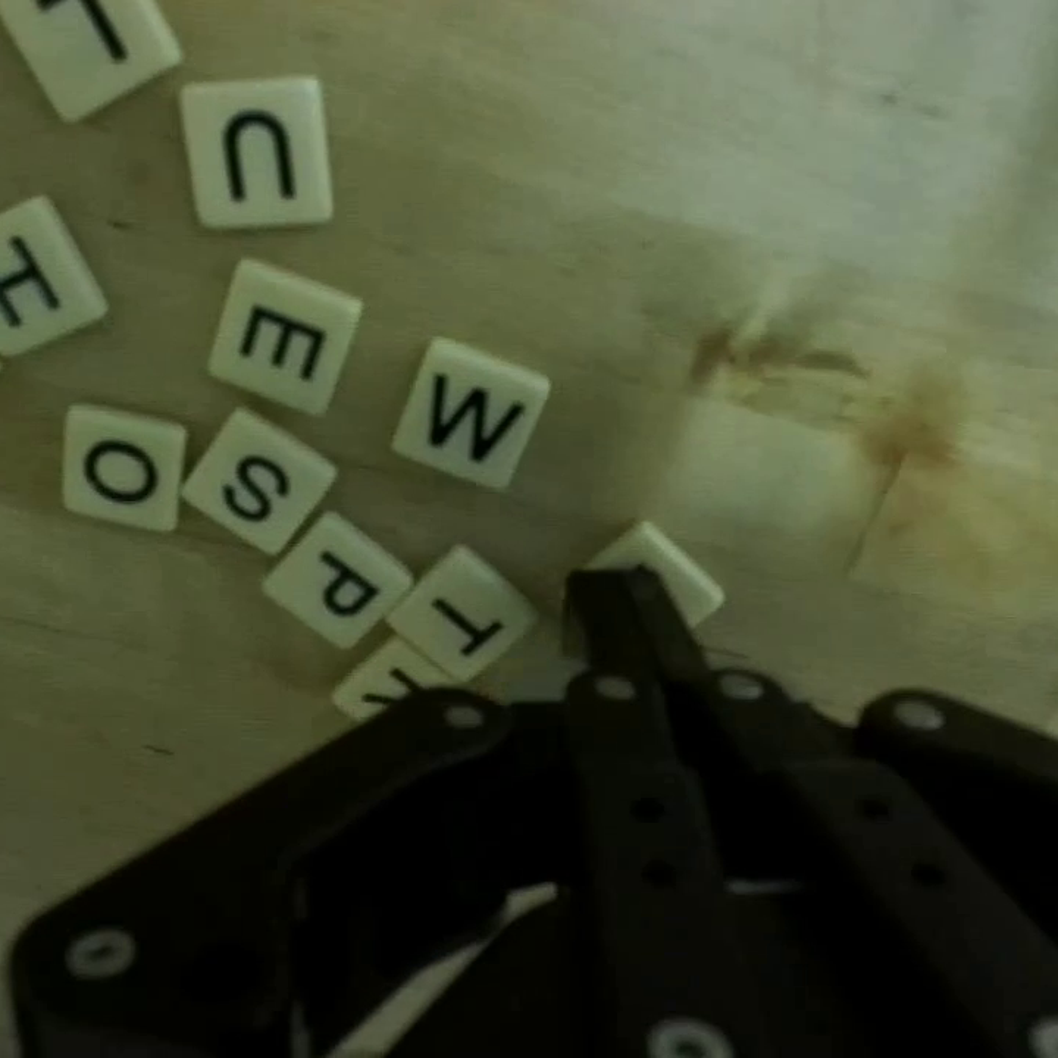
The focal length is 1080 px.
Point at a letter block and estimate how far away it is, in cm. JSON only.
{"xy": [337, 582], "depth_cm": 17.6}
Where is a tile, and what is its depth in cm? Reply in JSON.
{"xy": [24, 281], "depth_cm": 15.7}
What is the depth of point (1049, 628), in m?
0.17
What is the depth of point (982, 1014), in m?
0.07
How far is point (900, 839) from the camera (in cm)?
9.3
